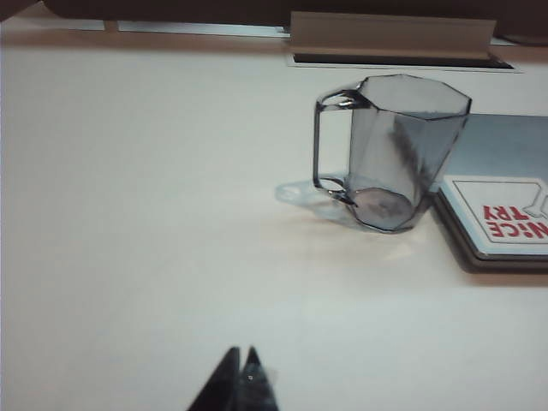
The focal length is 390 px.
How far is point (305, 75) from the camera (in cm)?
58.0
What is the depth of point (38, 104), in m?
0.461
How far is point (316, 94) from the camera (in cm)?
52.6
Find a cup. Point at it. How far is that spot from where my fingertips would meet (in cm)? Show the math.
Where the fingertips would meet: pixel (243, 362), depth ≈ 9.5 cm
Cup: pixel (394, 153), depth ≈ 26.6 cm
Forward = object depth - fingertip depth = 26.6 - 9.5 = 17.1 cm
Right of the fingertips ≈ 8.6 cm
Down from the fingertips ≈ -7.4 cm
Total distance = √(forward² + right² + down²) = √(17.1² + 8.6² + (-7.4)²) = 20.5 cm
